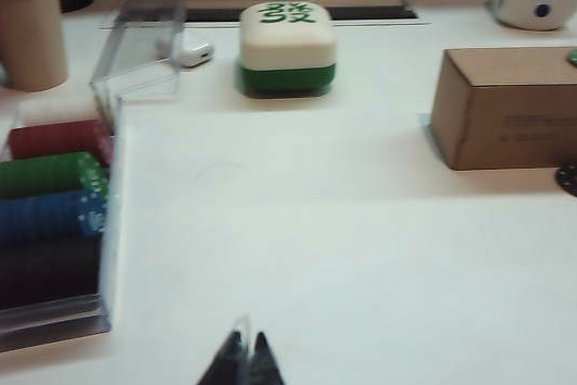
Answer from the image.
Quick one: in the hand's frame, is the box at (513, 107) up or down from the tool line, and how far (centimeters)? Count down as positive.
5.3

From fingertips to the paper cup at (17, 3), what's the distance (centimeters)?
40.9

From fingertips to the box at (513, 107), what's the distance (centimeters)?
29.0

